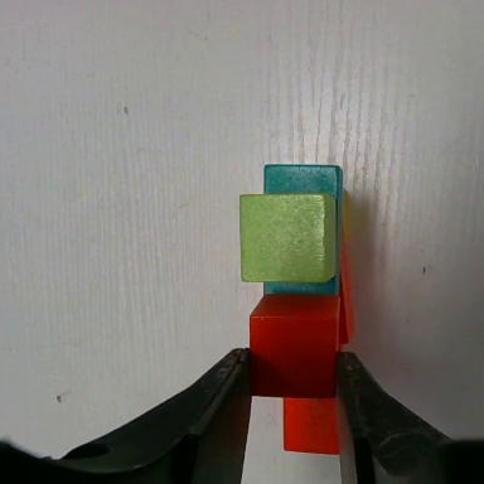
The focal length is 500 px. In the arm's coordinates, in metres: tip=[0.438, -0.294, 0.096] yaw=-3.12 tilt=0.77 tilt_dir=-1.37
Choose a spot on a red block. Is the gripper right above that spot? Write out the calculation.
Red block: at (295, 343)
Spot straight below the gripper: (292, 362)
Gap right in the image ≈ 0.002 m
Gap up in the image ≈ 0.007 m
Image right, in the arm's axes = (cos(yaw), sin(yaw)) = (cos(-3.12), sin(-3.12)) = (-1.000, -0.022)
Image up, in the arm's axes = (-sin(yaw), cos(yaw)) = (0.022, -1.000)
Move = gap right × image right + gap up × image up = 0.002 × (-1.000, -0.022) + 0.007 × (0.022, -1.000) = (-0.002, -0.007) m
Goal = tip + move = (0.438, -0.294) + (-0.002, -0.007) = (0.436, -0.301) m
Distance to move = √((-0.002)² + (-0.007)²) = 0.007 m
Lined up (within 0.02 m)? 0.007 < 0.02, so yes
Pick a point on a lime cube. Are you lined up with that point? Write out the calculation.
Lime cube: at (286, 237)
Spot straight below the gripper: (292, 362)
Gap right in the image ≈ 0.000 m
Gap up in the image ≈ 0.037 m
Image right, in the arm's axes = (cos(yaw), sin(yaw)) = (cos(-3.12), sin(-3.12)) = (-1.000, -0.022)
Image up, in the arm's axes = (-sin(yaw), cos(yaw)) = (0.022, -1.000)
Move = gap right × image right + gap up × image up = 0.000 × (-1.000, -0.022) + 0.037 × (0.022, -1.000) = (0.001, -0.037) m
Goal = tip + move = (0.438, -0.294) + (0.001, -0.037) = (0.439, -0.331) m
Distance to move = √(0.001² + (-0.037)²) = 0.037 m
Lined up (within 0.02 m)? 0.037 ≥ 0.02, so no
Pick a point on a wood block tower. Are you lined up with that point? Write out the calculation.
Wood block tower: at (301, 271)
Spot straight below the gripper: (292, 362)
Gap right in the image ≈ 0.004 m
Gap up in the image ≈ 0.028 m
Image right, in the arm's axes = (cos(yaw), sin(yaw)) = (cos(-3.12), sin(-3.12)) = (-1.000, -0.022)
Image up, in the arm's axes = (-sin(yaw), cos(yaw)) = (0.022, -1.000)
Move = gap right × image right + gap up × image up = 0.004 × (-1.000, -0.022) + 0.028 × (0.022, -1.000) = (-0.003, -0.028) m
Goal = tip + move = (0.438, -0.294) + (-0.003, -0.028) = (0.435, -0.322) m
Distance to move = √((-0.003)² + (-0.028)²) = 0.028 m
Lined up (within 0.02 m)? 0.028 ≥ 0.02, so no
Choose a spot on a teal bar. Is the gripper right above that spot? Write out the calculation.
Teal bar: at (301, 180)
Spot straight below the gripper: (292, 362)
Gap right in the image ≈ -0.001 m
Gap up in the image ≈ 0.056 m
Image right, in the arm's axes = (cos(yaw), sin(yaw)) = (cos(-3.12), sin(-3.12)) = (-1.000, -0.022)
Image up, in the arm's axes = (-sin(yaw), cos(yaw)) = (0.022, -1.000)
Move = gap right × image right + gap up × image up = -0.001 × (-1.000, -0.022) + 0.056 × (0.022, -1.000) = (0.002, -0.056) m
Goal = tip + move = (0.438, -0.294) + (0.002, -0.056) = (0.440, -0.350) m
Distance to move = √(0.002² + (-0.056)²) = 0.056 m
Lined up (within 0.02 m)? 0.056 ≥ 0.02, so no
